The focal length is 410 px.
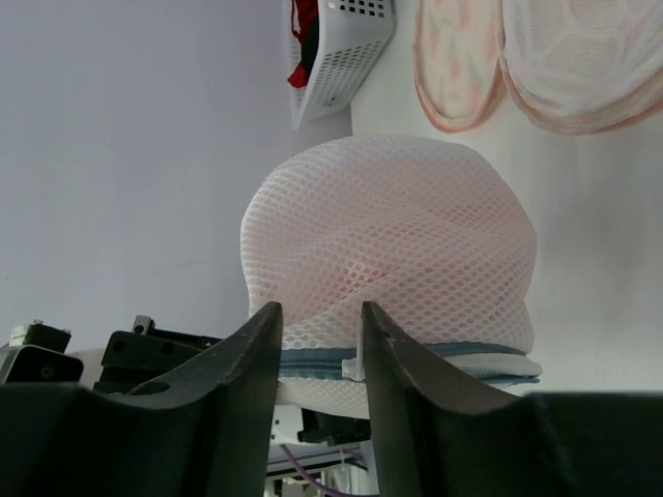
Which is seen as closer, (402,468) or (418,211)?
(402,468)

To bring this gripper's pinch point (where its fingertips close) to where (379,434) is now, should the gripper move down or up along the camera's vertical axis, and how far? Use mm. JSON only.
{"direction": "down", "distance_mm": 21}

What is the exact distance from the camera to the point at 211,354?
0.301ft

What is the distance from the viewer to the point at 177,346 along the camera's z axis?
0.240 m

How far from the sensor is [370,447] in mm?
786

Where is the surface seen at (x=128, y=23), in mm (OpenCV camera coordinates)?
(-369, -418, 732)

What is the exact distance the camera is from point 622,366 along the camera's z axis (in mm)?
237

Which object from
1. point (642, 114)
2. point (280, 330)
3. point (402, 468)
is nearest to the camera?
point (402, 468)

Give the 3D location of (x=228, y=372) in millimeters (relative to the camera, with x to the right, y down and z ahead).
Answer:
(-21, 24, 81)

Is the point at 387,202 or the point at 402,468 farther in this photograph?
the point at 387,202

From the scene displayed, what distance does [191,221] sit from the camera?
0.781 metres

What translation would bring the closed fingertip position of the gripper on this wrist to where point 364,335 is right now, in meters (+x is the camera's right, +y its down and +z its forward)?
(0.014, 0.007, -0.017)

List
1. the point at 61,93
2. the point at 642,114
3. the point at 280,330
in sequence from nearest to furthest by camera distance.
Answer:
1. the point at 280,330
2. the point at 642,114
3. the point at 61,93

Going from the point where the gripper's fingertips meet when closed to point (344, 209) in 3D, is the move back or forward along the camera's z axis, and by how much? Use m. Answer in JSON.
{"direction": "forward", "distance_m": 0.020}

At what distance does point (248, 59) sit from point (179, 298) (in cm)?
48.3

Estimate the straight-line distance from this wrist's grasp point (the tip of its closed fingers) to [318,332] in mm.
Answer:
11

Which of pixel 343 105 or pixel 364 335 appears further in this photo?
pixel 343 105

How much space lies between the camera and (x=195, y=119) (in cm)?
77.0

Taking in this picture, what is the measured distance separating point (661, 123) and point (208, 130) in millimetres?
721

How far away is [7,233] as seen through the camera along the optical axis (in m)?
0.714

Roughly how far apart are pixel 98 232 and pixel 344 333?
0.740 m

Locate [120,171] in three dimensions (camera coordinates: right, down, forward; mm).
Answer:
(-391, -150, 749)

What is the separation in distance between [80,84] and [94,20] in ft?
0.385

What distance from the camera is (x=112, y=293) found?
75.7 centimetres

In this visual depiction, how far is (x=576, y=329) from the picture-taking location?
0.882ft

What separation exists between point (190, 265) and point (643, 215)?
0.722 m

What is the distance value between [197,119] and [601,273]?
0.724 metres
